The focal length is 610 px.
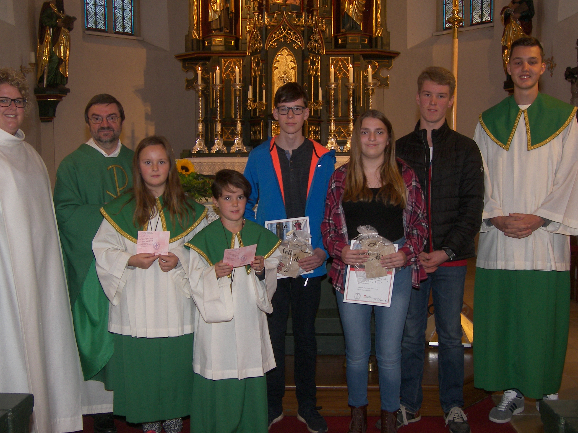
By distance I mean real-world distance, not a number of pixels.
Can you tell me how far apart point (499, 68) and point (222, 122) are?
4.73 m

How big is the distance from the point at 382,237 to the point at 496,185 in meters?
0.97

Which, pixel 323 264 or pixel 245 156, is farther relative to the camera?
pixel 245 156

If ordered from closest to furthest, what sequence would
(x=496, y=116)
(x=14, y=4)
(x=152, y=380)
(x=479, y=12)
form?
1. (x=152, y=380)
2. (x=496, y=116)
3. (x=14, y=4)
4. (x=479, y=12)

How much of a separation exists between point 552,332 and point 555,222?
639 millimetres

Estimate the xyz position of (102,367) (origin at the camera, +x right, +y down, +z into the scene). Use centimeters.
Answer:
(-101, 82, 324)

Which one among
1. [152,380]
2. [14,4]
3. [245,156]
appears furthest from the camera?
[14,4]

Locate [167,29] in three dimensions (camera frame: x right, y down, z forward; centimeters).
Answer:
(-220, -339, 1096)

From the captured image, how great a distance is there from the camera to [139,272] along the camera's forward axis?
3003 millimetres

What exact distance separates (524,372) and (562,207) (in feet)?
3.18

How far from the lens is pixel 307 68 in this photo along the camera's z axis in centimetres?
864

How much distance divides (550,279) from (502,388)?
0.71m

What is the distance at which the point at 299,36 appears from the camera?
8525mm

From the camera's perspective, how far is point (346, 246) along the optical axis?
3.04 m

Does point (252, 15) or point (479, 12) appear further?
point (479, 12)

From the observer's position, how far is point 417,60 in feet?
35.8

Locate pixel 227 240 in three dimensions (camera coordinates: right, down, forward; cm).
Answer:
(-30, 12, 299)

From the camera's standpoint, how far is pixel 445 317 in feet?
10.9

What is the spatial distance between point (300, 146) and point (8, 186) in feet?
5.00

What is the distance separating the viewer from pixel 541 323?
3.49m

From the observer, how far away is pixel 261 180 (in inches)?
132

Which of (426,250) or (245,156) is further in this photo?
(245,156)

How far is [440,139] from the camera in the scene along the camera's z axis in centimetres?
329
